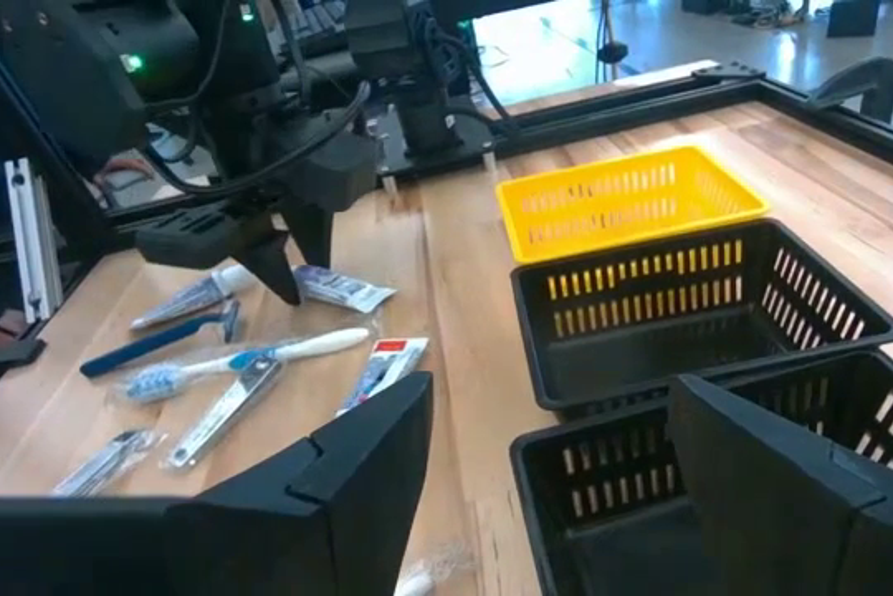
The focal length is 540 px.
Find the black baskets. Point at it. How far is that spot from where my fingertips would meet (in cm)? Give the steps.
Where the fingertips would meet: at (563, 393), depth ~ 10.9 cm
Black baskets: at (697, 313), depth ~ 32.4 cm
Forward = object depth - fingertip depth = 32.4 - 10.9 = 21.5 cm
Right of the fingertips ~ 10.1 cm
Down from the fingertips ~ -1.1 cm
Distance = sqrt(forward**2 + right**2 + down**2) = sqrt(21.5**2 + 10.1**2 + (-1.1)**2) = 23.8 cm
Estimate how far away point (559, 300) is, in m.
0.32
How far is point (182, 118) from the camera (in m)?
0.32
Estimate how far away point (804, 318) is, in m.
0.28
